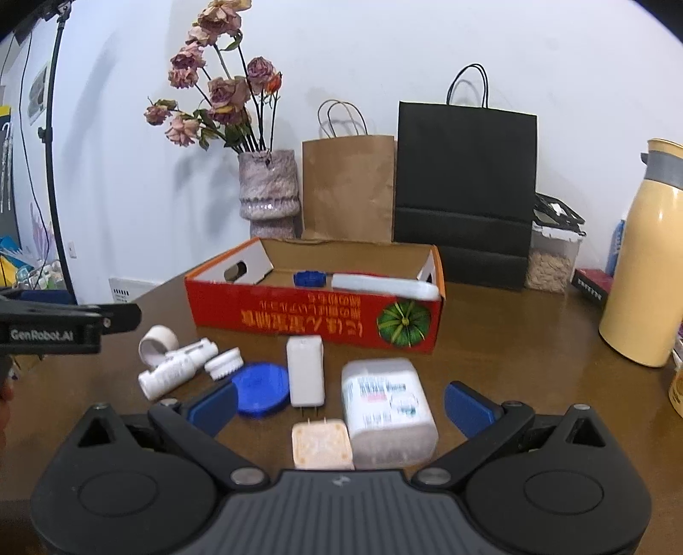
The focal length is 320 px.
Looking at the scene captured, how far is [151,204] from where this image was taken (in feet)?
2.86

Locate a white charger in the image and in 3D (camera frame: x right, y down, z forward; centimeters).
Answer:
(305, 372), at (-3.0, 5.2, 25.4)

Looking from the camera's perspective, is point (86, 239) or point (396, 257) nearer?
point (396, 257)

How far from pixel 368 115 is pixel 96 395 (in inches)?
27.08

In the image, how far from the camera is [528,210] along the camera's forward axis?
46.5cm

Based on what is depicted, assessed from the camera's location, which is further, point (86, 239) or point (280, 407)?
point (86, 239)

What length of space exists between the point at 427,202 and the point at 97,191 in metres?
1.25

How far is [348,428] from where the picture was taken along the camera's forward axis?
0.704 ft

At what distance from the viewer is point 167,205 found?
2.793 feet

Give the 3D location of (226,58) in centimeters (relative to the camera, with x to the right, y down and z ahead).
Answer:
(-30.4, -65.6, 59.8)

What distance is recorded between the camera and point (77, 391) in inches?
10.66

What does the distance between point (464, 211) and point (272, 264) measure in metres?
0.37

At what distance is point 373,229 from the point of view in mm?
610

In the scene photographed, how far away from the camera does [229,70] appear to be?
0.61 meters

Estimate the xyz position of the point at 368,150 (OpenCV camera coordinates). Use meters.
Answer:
(0.050, -0.308, 0.567)

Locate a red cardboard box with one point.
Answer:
[299, 318]

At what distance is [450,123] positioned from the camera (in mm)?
461

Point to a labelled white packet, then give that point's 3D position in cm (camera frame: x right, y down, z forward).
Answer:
(386, 410), at (3.2, 7.3, 21.8)

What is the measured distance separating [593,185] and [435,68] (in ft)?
1.37

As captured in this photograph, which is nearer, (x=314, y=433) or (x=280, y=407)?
(x=314, y=433)
